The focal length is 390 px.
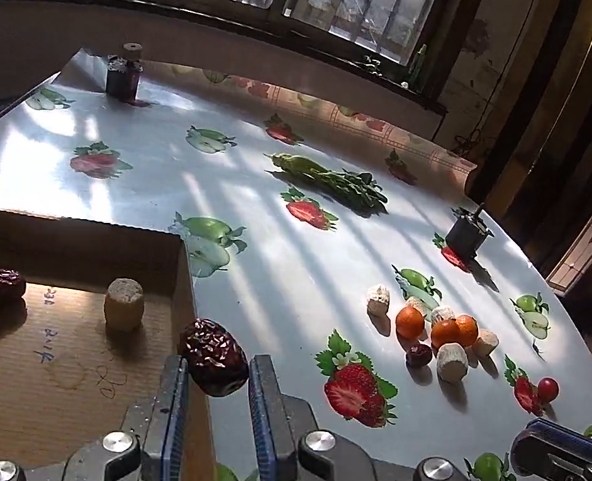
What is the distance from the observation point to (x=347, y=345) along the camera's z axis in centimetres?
33.1

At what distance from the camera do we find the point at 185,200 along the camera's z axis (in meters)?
0.41

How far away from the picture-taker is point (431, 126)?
150.9 cm

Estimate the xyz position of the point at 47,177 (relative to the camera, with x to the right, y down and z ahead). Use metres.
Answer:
(-0.259, -0.072, 0.346)

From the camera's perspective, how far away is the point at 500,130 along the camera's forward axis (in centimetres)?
147.5

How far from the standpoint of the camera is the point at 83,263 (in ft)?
0.90

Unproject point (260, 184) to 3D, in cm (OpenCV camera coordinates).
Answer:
(-4.6, -7.3, 50.0)

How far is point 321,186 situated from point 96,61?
1.528 feet

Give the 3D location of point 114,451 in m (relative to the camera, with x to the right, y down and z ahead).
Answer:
(-0.036, 0.044, 0.065)

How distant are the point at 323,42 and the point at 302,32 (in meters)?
0.09

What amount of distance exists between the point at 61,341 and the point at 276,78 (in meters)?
1.24

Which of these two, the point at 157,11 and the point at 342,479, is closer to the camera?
the point at 342,479

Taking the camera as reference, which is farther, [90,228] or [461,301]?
[461,301]

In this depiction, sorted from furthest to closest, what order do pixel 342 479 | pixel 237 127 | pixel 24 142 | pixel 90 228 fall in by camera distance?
pixel 237 127 → pixel 24 142 → pixel 90 228 → pixel 342 479

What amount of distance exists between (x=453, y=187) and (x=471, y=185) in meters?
0.89

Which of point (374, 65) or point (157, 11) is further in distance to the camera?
point (374, 65)

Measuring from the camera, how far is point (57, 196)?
32.8cm

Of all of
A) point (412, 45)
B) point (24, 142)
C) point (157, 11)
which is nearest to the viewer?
point (24, 142)

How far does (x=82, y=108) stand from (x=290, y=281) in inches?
16.51

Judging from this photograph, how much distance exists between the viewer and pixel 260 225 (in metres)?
0.42

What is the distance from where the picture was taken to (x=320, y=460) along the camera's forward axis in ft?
0.24

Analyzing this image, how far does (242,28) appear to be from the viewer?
1.15 meters

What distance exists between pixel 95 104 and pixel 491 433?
68.6 centimetres
